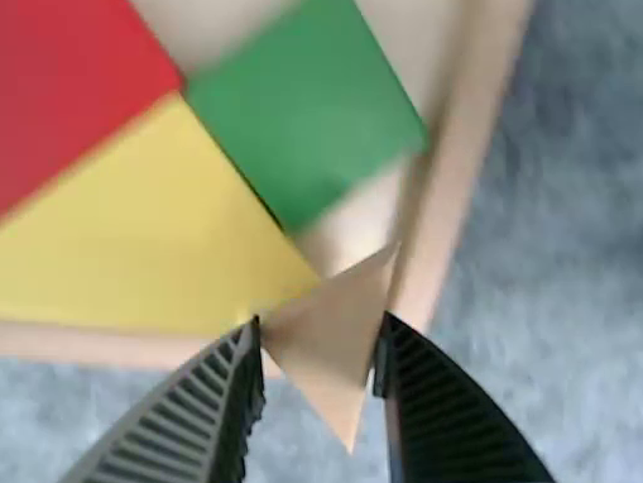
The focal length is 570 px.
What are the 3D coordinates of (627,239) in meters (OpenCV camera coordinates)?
(0.082, -0.001, 0.151)

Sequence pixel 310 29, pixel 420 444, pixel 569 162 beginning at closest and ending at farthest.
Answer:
pixel 420 444
pixel 310 29
pixel 569 162

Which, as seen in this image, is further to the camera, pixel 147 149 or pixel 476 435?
pixel 147 149

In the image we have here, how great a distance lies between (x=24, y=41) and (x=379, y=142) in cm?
6.8

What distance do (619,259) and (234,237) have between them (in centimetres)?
10.4

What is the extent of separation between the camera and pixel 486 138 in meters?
0.12

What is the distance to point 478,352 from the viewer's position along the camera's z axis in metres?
0.16

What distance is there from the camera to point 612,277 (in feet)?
0.51

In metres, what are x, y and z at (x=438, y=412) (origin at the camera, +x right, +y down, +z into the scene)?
(0.019, 0.028, 0.093)

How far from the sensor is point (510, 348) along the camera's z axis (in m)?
0.16

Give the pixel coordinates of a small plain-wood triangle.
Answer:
[335,345]

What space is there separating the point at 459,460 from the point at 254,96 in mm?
75

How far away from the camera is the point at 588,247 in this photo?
0.491 ft

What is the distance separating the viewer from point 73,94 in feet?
0.35

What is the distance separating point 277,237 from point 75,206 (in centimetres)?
4.0

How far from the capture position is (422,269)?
133 mm

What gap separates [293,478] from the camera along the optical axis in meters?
0.16

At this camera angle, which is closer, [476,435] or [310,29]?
[476,435]
